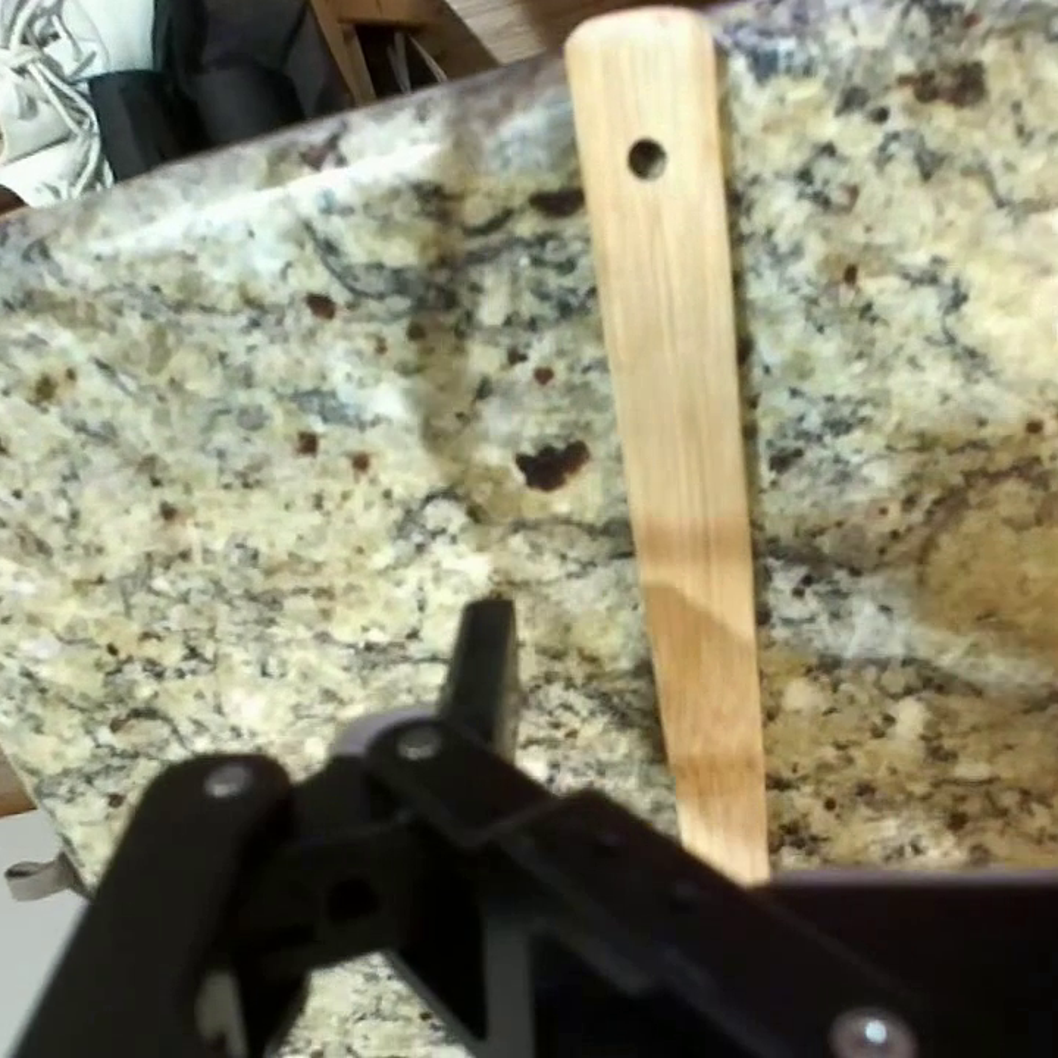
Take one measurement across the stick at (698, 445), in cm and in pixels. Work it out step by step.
Actual size ≈ 2.3 cm
Endpoints: (622, 456), (745, 439)
Apparent size = √((745 − 622)² + (456 − 439)²) = 124 px
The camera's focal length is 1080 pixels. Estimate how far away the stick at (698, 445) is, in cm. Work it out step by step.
Distance from the camera = focal length × actual size / apparent size = 1080 × 2.3 / 124 = 20.0 cm
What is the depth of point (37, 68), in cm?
50.9
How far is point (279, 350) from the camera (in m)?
0.206
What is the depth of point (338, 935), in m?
0.114
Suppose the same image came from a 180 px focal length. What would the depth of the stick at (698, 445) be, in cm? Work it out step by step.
Distance from the camera = focal length × actual size / apparent size = 180 × 2.3 / 124 = 3.3 cm
